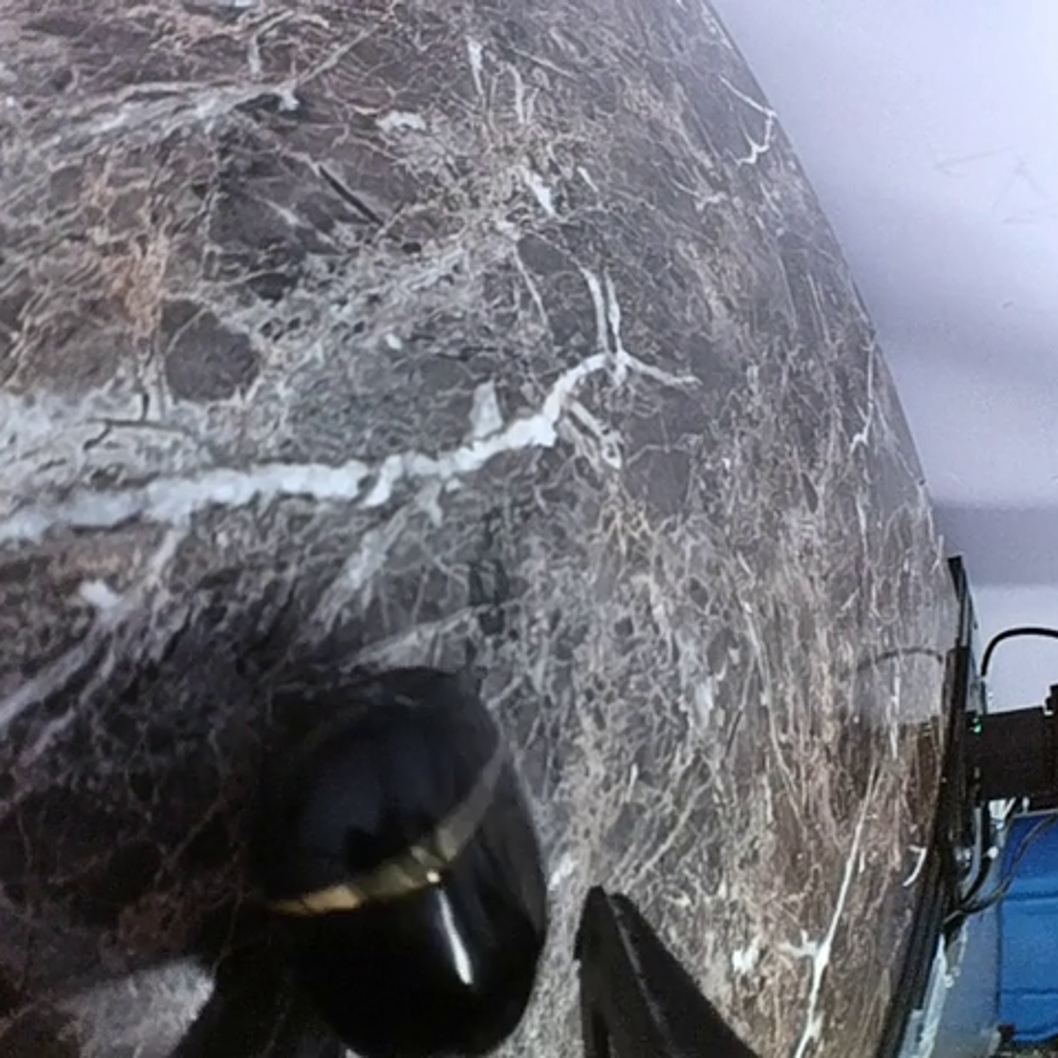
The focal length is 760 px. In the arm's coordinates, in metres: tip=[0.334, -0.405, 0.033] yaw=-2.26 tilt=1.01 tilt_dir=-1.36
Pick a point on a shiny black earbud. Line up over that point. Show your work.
Shiny black earbud: pixel (400, 860)
Spot straight below the gripper: (465, 933)
Error right in the image ≈ -0.019 m
Error up in the image ≈ 0.013 m
Image right, in the arm's axes = (cos(yaw), sin(yaw)) = (cos(-2.26), sin(-2.26)) = (-0.636, -0.772)
Image up, in the arm's axes = (-sin(yaw), cos(yaw)) = (0.772, -0.636)
Move = error right × image right + error up × image up = -0.019 × (-0.636, -0.772) + 0.013 × (0.772, -0.636) = (0.022, 0.006) m
New position = tip + move = (0.334, -0.405) + (0.022, 0.006) = (0.356, -0.399) m
Distance to move = √(0.022² + 0.006²) = 0.023 m
Lined up before the move (within 0.02 m)? 0.023 ≥ 0.02, so no
